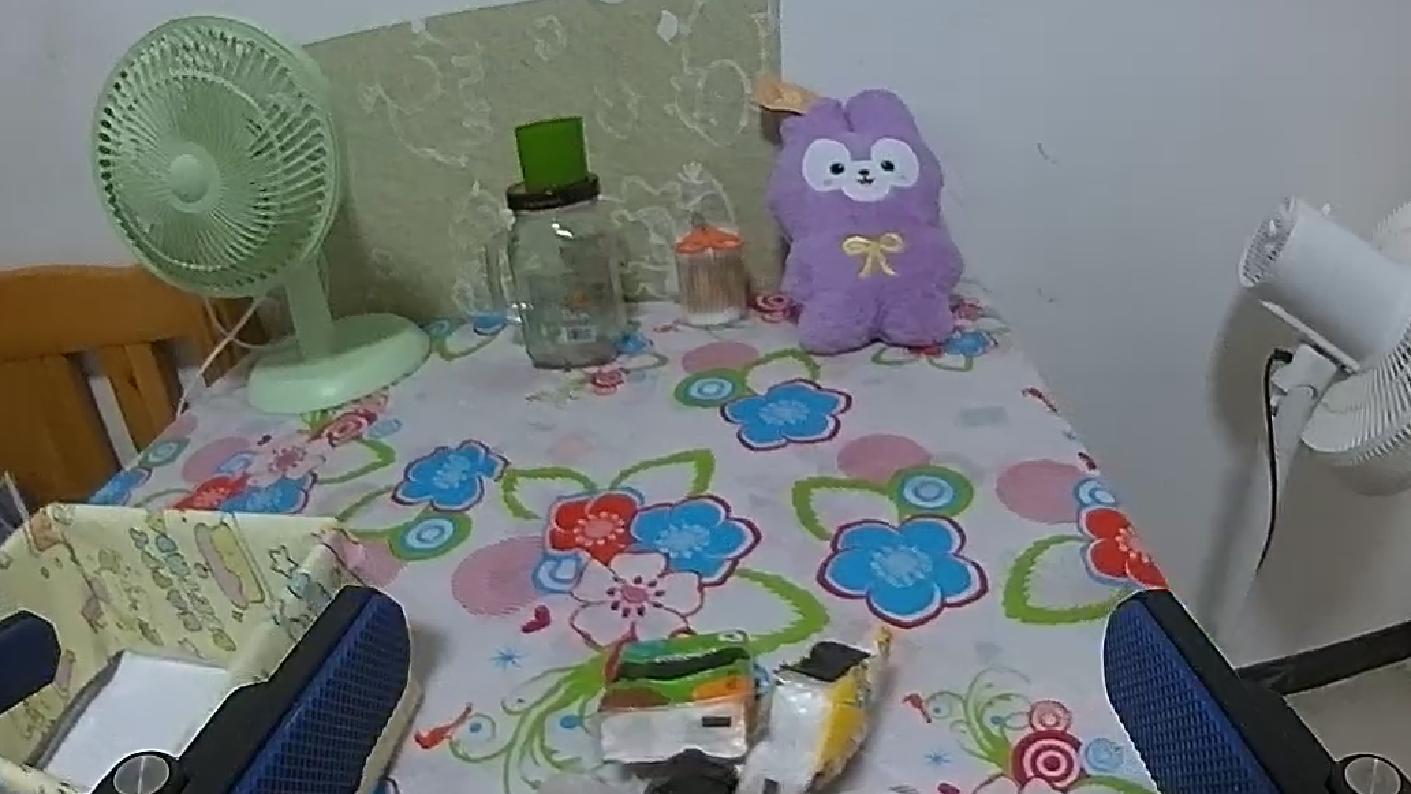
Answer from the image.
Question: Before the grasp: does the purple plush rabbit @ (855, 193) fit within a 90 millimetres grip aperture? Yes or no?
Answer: No.

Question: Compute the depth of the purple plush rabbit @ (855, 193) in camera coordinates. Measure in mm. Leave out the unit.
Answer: 621

